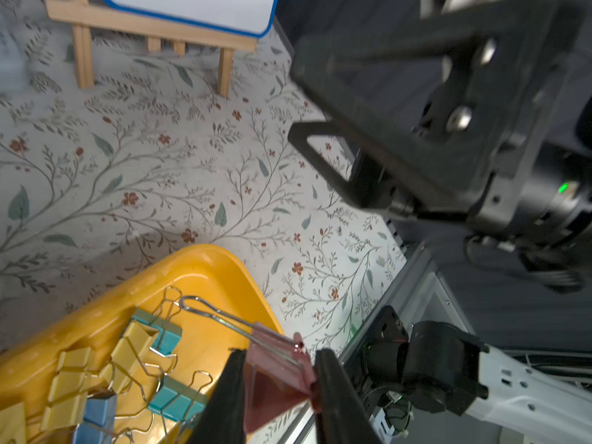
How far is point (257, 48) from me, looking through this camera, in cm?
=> It's 47.7 cm away.
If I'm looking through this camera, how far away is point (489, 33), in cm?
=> Roughly 8.1 cm from the viewpoint.
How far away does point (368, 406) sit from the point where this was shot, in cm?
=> Somewhere near 35.6 cm.
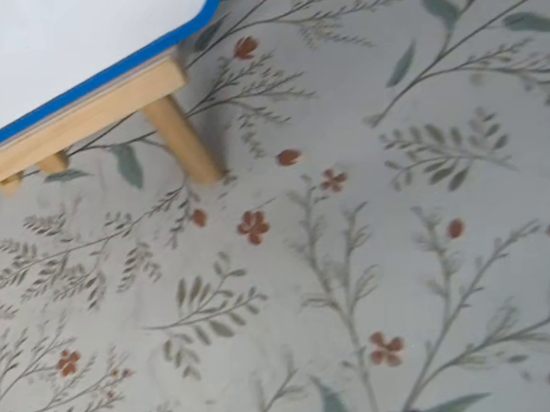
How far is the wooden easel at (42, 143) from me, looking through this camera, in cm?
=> It's 24.3 cm away.
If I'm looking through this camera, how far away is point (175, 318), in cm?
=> Roughly 29.3 cm from the viewpoint.
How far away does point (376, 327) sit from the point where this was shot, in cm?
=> Somewhere near 26.7 cm.
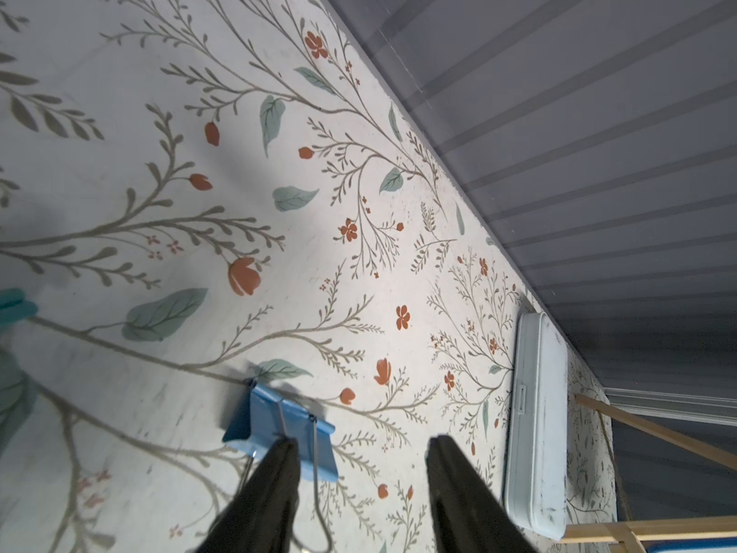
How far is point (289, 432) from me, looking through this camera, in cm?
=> It's 13.4 cm away.
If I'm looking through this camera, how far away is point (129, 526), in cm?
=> Roughly 10.3 cm from the viewpoint.
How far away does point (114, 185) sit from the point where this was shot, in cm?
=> Somewhere near 11.1 cm.
